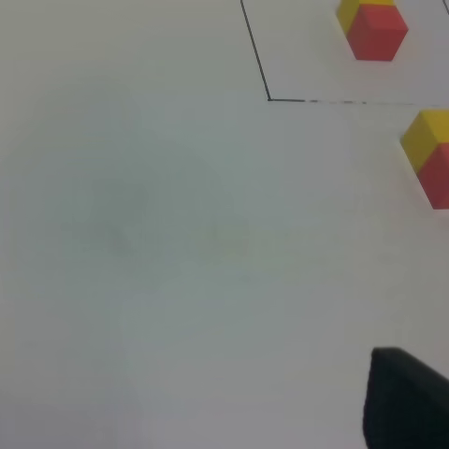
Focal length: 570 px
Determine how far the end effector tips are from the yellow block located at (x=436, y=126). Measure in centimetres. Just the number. 44.1
